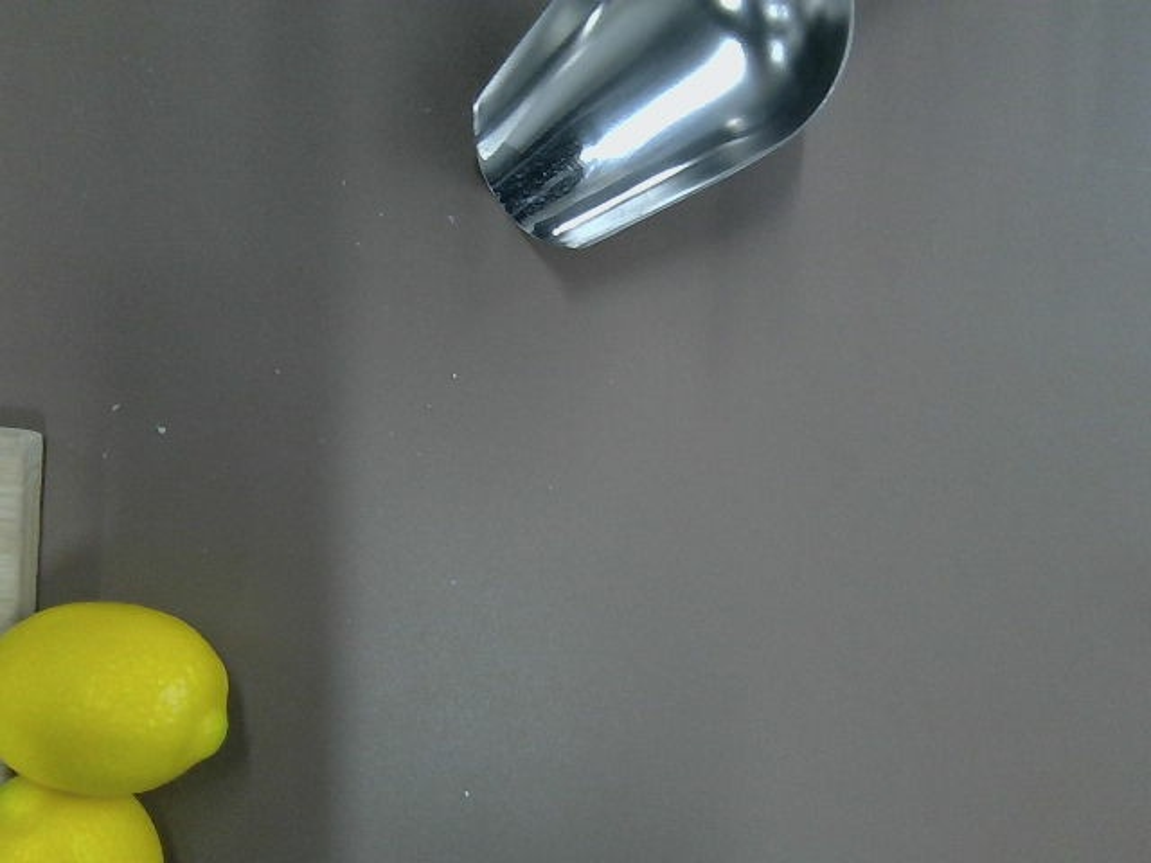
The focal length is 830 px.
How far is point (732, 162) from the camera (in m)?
0.313
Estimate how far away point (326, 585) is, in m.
0.345
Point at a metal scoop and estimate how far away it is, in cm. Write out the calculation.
Pixel: (624, 106)
Edges: (473, 124), (804, 124)
Apparent size = 804 - 473 = 331 px
Real size ≈ 12.4 cm
Depth = focal length * real size / apparent size = 830 * 12.4 / 331 = 31.1 cm
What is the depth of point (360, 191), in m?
0.331
